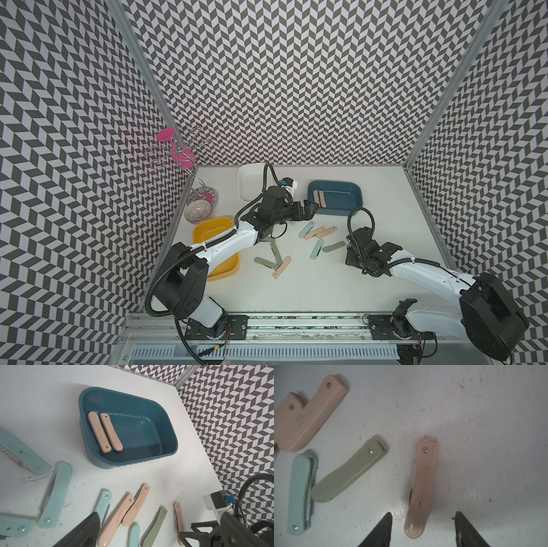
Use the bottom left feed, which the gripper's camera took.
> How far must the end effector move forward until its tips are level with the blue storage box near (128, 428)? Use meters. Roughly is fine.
Approx. 0.28m
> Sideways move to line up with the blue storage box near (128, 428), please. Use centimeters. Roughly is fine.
8cm to the left
